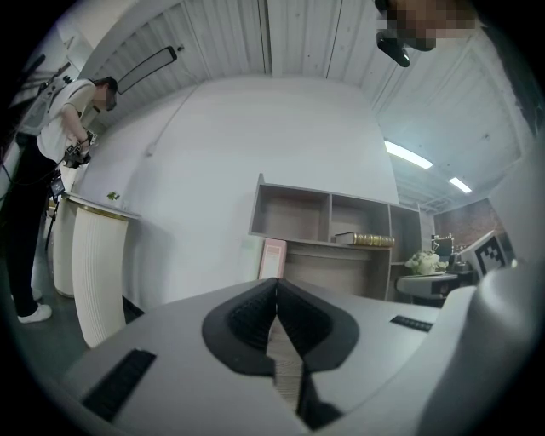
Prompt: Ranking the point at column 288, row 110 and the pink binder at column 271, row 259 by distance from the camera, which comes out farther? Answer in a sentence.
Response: Of the point at column 288, row 110 and the pink binder at column 271, row 259, the more remote from the camera is the point at column 288, row 110.

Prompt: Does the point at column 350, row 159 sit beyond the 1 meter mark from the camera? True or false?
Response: false

